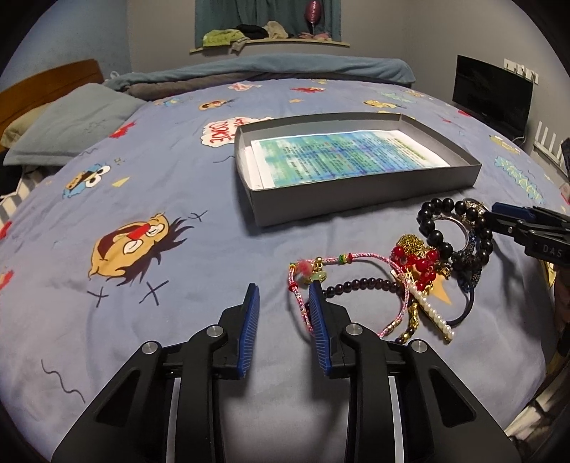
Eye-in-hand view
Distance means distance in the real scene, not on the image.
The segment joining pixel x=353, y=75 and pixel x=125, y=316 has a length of 133.1 cm.
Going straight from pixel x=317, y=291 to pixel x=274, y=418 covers 7.3 cm.
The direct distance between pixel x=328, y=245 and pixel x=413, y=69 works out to 259.7 cm.
